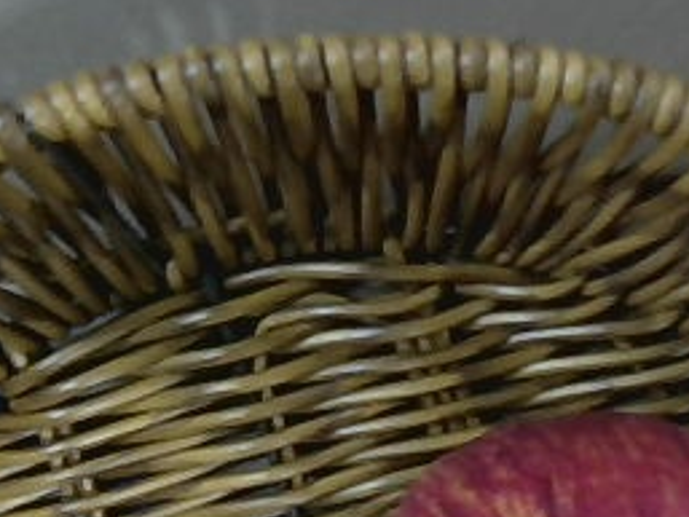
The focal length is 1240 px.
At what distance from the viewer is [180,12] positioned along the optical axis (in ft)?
0.59

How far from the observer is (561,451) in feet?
0.46

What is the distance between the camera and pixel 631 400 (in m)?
0.19

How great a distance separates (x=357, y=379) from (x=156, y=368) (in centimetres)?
2.9

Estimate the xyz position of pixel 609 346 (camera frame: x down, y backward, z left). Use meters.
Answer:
(0.014, -0.186, -0.041)

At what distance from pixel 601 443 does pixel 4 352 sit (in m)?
0.09

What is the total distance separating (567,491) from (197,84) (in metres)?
0.06

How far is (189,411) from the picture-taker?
187mm

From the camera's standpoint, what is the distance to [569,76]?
0.15 metres

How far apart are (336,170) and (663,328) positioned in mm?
56

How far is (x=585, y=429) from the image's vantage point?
0.14 meters

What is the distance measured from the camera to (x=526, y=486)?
136 millimetres

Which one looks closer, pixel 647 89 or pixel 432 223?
pixel 647 89

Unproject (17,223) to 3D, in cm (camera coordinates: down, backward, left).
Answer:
(-0.4, -16.6, 4.2)

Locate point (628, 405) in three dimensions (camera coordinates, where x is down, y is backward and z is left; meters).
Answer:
(0.022, -0.185, -0.043)

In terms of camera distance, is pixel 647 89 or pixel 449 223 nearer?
pixel 647 89

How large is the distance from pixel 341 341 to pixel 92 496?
0.04 meters

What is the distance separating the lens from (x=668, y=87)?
15.0cm

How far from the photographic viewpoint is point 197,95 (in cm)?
15.2

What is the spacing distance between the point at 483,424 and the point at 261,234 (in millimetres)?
44

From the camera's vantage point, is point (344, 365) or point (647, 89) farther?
point (344, 365)
